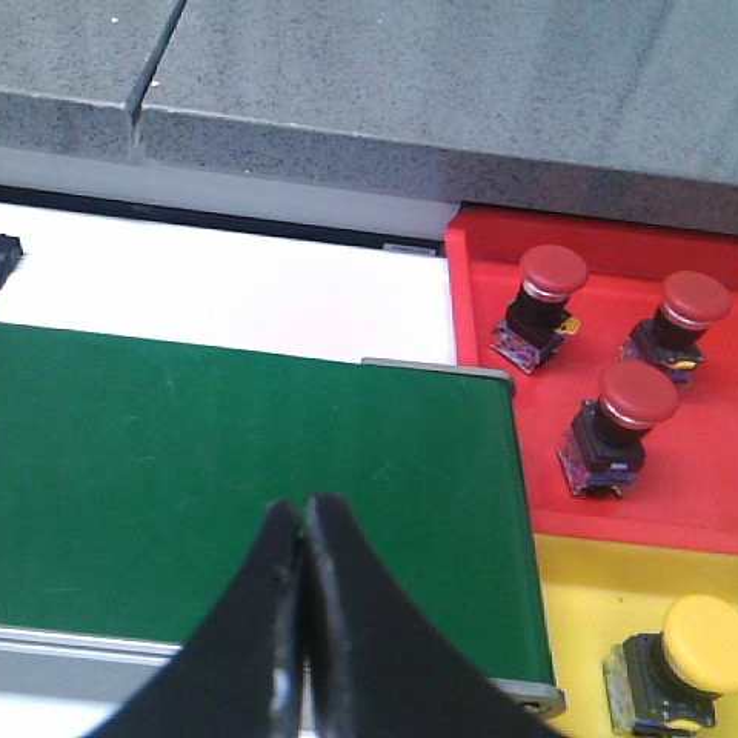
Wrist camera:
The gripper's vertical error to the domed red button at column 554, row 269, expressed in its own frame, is 0.036 metres down.
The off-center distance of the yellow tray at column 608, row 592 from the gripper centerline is 0.150 metres to the right.
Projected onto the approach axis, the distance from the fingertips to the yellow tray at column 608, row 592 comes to 0.218 metres.
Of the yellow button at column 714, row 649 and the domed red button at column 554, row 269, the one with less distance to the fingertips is the yellow button.
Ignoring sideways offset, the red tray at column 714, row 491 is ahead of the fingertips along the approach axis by 0.277 metres.
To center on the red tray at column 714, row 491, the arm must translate right.
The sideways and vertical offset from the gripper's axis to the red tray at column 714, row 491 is 0.227 metres to the right and 0.152 metres down.
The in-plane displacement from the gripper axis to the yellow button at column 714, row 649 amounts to 0.153 metres to the right and 0.136 metres down.
